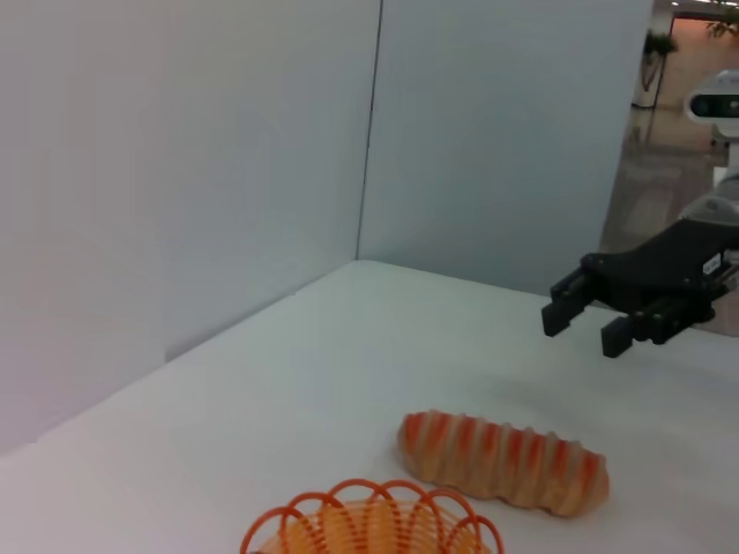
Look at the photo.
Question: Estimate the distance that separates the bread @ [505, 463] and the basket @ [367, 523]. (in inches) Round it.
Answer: 4 inches

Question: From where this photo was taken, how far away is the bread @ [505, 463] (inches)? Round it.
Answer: 18 inches

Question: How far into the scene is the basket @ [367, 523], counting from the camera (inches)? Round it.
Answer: 15 inches

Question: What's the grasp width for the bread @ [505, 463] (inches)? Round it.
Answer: 2 inches

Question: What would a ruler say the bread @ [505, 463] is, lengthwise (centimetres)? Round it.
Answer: 14 centimetres

